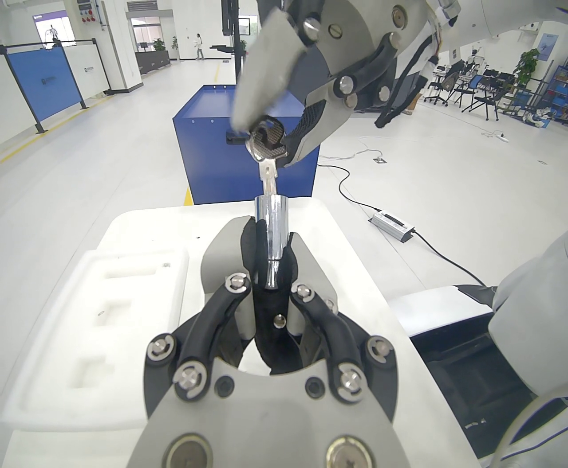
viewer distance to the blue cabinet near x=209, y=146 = 589 mm
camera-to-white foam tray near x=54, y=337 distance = 295 mm
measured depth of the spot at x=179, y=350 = 71 mm
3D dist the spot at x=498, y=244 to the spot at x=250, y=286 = 2129 mm
